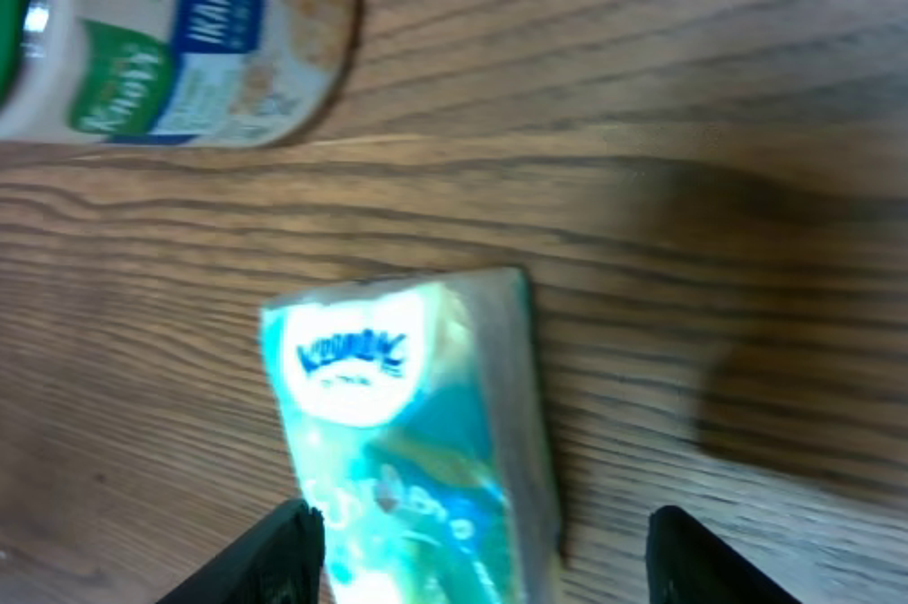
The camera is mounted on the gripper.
Q: Tell me: right or left, which direction moves the gripper toward the jar?
A: left
Q: Judging by the image, which way, down or up, should the jar go to reach the teal tissue pack?
A: down
Q: The gripper should back off from the teal tissue pack; which way should it move sideways?
A: right
Q: Would a 1 centimeter advance of the gripper push its fingertips past the spot where they're even with the jar?
A: No
